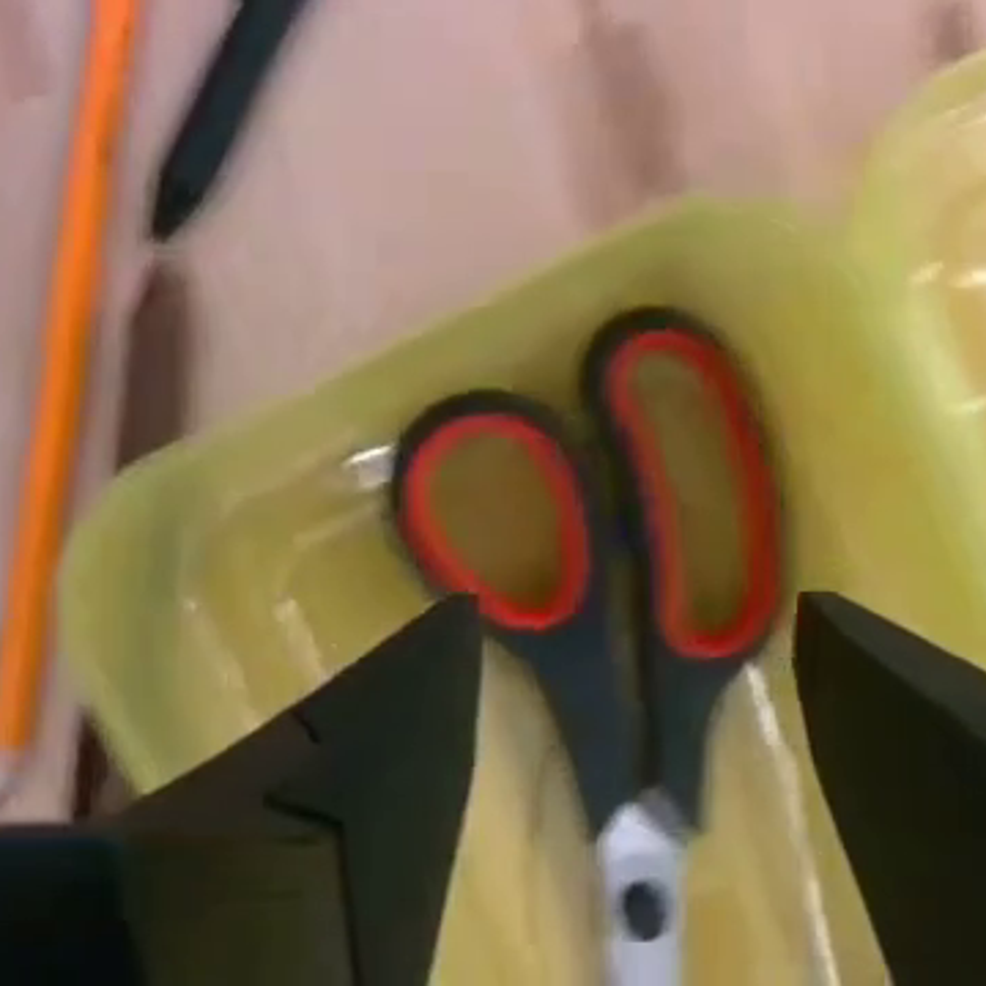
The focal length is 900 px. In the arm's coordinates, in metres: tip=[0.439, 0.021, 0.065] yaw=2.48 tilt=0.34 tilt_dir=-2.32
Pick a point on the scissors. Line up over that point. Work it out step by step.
Scissors: at (642, 779)
Going straight down, the gripper lands at: (621, 583)
Gap right in the picture ≈ 0.004 m
Gap up in the picture ≈ -0.040 m
Picture right, in the arm's axes = (cos(yaw), sin(yaw)) = (cos(2.48), sin(2.48)) = (-0.789, 0.614)
Picture up, in the arm's axes = (-sin(yaw), cos(yaw)) = (-0.614, -0.789)
Move = gap right × picture right + gap up × picture up = 0.004 × (-0.789, 0.614) + (-0.040) × (-0.614, -0.789) = (0.021, 0.034) m
Target = tip + move = (0.439, 0.021) + (0.021, 0.034) = (0.460, 0.055) m
Length of the move = √(0.021² + 0.034²) = 0.040 m
Lined up before moving (within 0.02 m)? 0.040 ≥ 0.02, so no
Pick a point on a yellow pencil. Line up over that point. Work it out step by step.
Yellow pencil: at (75, 286)
Going straight down, the gripper lands at: (621, 583)
Gap right in the picture ≈ -0.106 m
Gap up in the picture ≈ 0.056 m
Picture right, in the arm's axes = (cos(yaw), sin(yaw)) = (cos(2.48), sin(2.48)) = (-0.789, 0.614)
Picture up, in the arm's axes = (-sin(yaw), cos(yaw)) = (-0.614, -0.789)
Move = gap right × picture right + gap up × picture up = -0.106 × (-0.789, 0.614) + 0.056 × (-0.614, -0.789) = (0.049, -0.109) m
Target = tip + move = (0.439, 0.021) + (0.049, -0.109) = (0.488, -0.088) m
Length of the move = √(0.049² + (-0.109)²) = 0.120 m
Lined up before moving (within 0.02 m)? 0.120 ≥ 0.02, so no
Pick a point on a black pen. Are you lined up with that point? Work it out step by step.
Black pen: at (215, 119)
Going straight down, the gripper lands at: (621, 583)
Gap right in the picture ≈ -0.078 m
Gap up in the picture ≈ 0.087 m
Picture right, in the arm's axes = (cos(yaw), sin(yaw)) = (cos(2.48), sin(2.48)) = (-0.789, 0.614)
Picture up, in the arm's axes = (-sin(yaw), cos(yaw)) = (-0.614, -0.789)
Move = gap right × picture right + gap up × picture up = -0.078 × (-0.789, 0.614) + 0.087 × (-0.614, -0.789) = (0.008, -0.117) m
Target = tip + move = (0.439, 0.021) + (0.008, -0.117) = (0.447, -0.096) m
Length of the move = √(0.008² + (-0.117)²) = 0.117 m
Lined up (within 0.02 m)? 0.117 ≥ 0.02, so no
